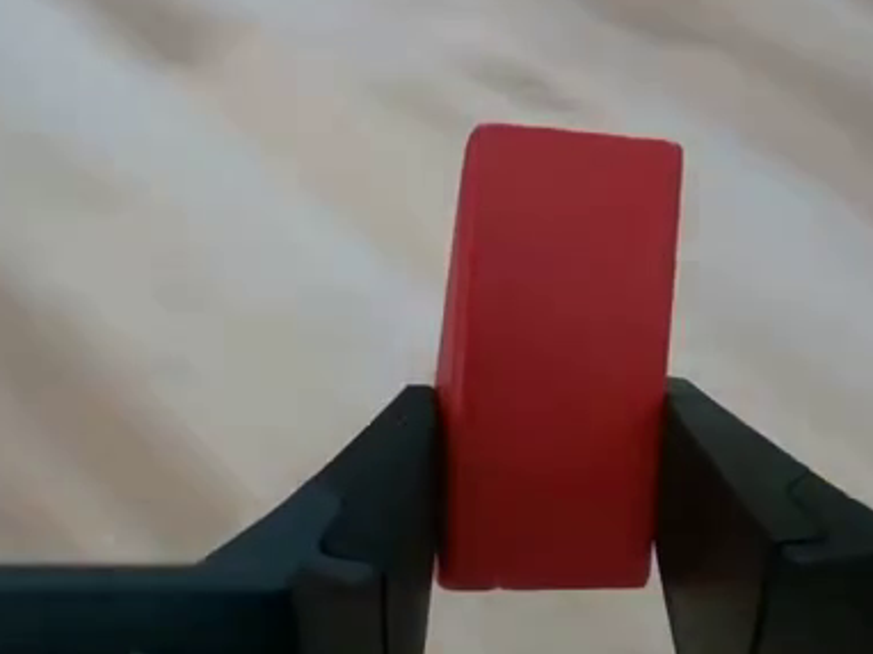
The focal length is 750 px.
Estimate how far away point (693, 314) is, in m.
0.245
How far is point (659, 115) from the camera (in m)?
0.263
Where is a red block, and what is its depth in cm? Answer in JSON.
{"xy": [558, 309], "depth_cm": 9.4}
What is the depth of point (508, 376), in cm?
9.3
